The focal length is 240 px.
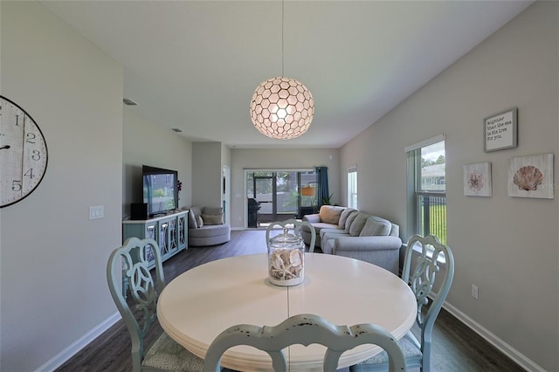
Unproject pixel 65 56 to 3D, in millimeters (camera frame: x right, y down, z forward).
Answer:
(-1710, -1034, 1950)

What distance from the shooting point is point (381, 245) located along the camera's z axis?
335cm

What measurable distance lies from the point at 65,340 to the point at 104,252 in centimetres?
70

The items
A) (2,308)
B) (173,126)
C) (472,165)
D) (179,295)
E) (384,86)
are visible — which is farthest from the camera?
(173,126)

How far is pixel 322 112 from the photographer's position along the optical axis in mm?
4102

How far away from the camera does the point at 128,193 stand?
4055mm

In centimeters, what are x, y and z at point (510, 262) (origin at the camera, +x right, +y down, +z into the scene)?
(181, 60, 192)

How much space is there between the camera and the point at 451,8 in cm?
174

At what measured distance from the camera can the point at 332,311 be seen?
3.55 ft

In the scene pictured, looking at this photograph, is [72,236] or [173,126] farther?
[173,126]

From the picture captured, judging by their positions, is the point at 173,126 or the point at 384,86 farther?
the point at 173,126

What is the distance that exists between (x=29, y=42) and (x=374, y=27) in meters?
2.50

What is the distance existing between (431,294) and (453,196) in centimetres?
126

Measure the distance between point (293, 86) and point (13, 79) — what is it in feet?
5.96

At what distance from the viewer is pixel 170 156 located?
5496mm

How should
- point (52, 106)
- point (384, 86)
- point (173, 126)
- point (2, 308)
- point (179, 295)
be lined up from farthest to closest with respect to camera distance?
point (173, 126), point (384, 86), point (52, 106), point (2, 308), point (179, 295)

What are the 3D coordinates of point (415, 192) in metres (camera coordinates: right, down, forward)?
(1.93, 0.09, 3.48)

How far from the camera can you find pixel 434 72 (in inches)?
106

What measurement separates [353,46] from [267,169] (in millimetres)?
5753

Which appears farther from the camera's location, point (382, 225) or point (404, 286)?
point (382, 225)

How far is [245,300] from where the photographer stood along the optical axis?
3.96 feet

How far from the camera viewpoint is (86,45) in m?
2.14

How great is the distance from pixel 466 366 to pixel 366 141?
168 inches
